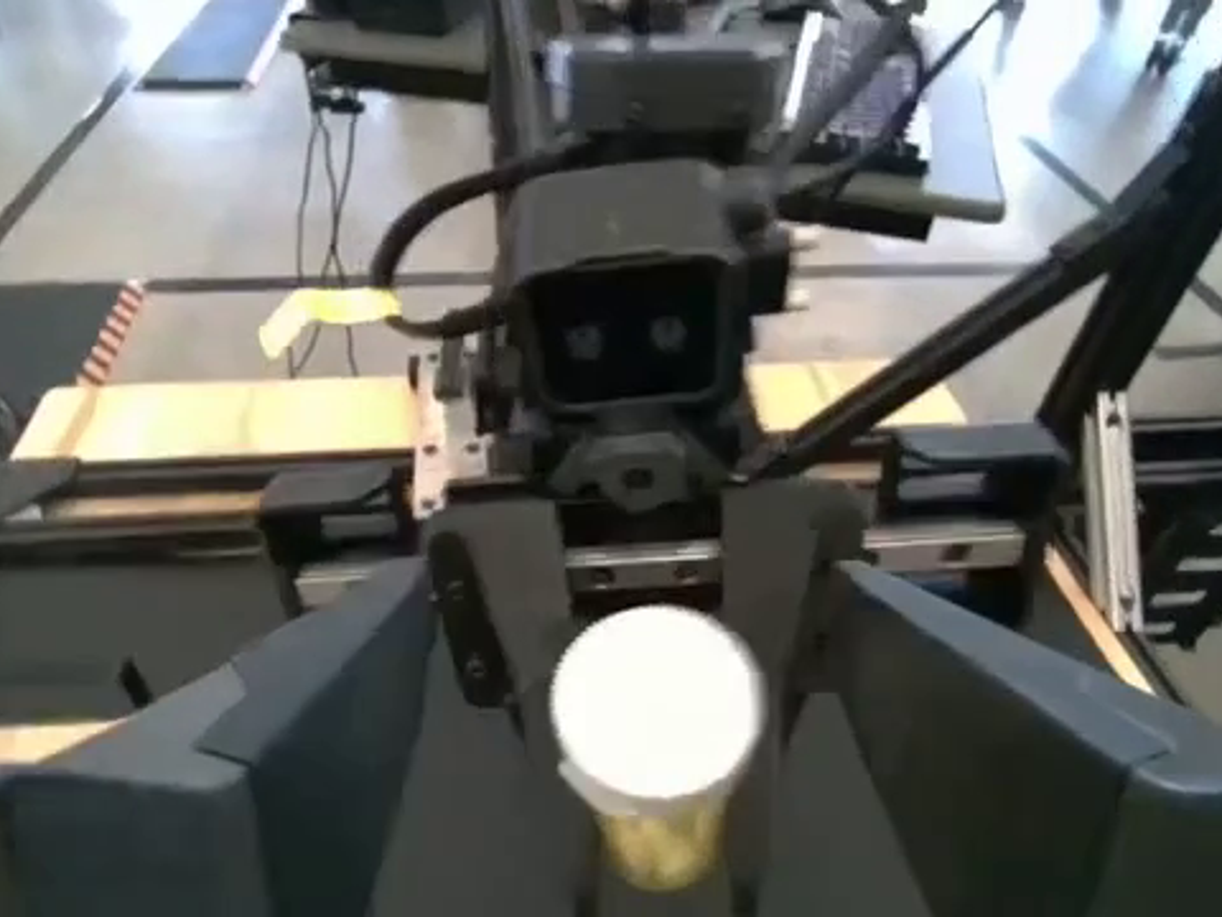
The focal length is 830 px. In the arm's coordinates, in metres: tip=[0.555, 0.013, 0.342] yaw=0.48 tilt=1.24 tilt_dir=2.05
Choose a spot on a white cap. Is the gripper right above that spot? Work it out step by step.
White cap: at (655, 689)
Where the gripper would land: (626, 625)
Gap right in the image ≈ 0.003 m
Gap up in the image ≈ -0.009 m
Image right, in the arm's axes = (cos(yaw), sin(yaw)) = (cos(0.48), sin(0.48)) = (0.887, 0.462)
Image up, in the arm's axes = (-sin(yaw), cos(yaw)) = (-0.462, 0.887)
Move = gap right × image right + gap up × image up = 0.003 × (0.887, 0.462) + (-0.009) × (-0.462, 0.887) = (0.007, -0.007) m
New position = tip + move = (0.555, 0.013) + (0.007, -0.007) = (0.562, 0.006) m
Length of the move = √(0.007² + (-0.007)²) = 0.010 m
Lined up (within 0.02 m)? 0.010 < 0.02, so yes
